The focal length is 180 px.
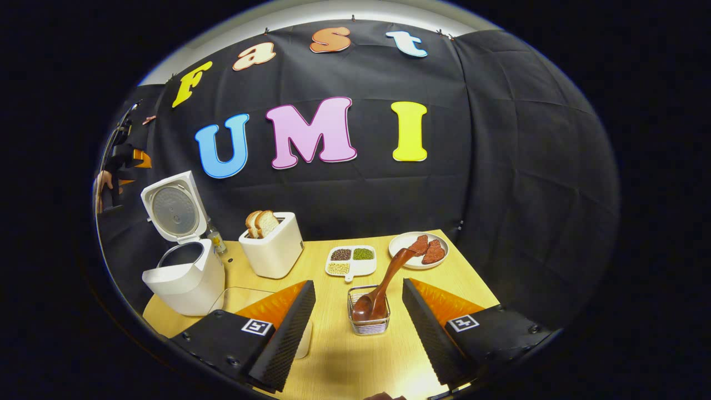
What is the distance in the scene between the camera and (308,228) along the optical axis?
0.785m

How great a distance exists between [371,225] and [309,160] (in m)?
0.433

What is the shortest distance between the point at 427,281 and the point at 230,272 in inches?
25.91

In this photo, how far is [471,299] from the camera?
320mm

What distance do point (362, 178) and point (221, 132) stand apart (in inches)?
28.03

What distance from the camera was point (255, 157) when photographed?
645mm

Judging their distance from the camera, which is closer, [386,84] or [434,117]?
[386,84]

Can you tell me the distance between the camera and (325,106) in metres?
0.615

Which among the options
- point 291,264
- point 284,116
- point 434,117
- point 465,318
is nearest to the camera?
point 465,318

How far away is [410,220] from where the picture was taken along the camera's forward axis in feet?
2.770

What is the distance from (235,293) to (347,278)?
1.188 feet

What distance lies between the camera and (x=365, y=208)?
0.790 m

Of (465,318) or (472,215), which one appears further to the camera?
(472,215)

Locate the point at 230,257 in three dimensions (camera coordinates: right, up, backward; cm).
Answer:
(-52.3, -24.9, -57.2)

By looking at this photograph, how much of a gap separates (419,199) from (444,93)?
0.645 m

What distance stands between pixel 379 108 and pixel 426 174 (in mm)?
401

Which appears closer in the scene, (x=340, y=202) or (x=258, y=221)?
(x=258, y=221)

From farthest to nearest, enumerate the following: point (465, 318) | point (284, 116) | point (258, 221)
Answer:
point (284, 116), point (258, 221), point (465, 318)

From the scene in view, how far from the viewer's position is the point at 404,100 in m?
0.643

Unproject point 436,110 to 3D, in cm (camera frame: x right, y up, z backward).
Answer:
(38.1, 50.9, -67.3)

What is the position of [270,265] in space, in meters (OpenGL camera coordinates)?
(-0.251, -0.201, -0.449)

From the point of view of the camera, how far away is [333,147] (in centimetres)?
68.1

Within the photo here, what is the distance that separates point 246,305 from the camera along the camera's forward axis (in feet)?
1.142
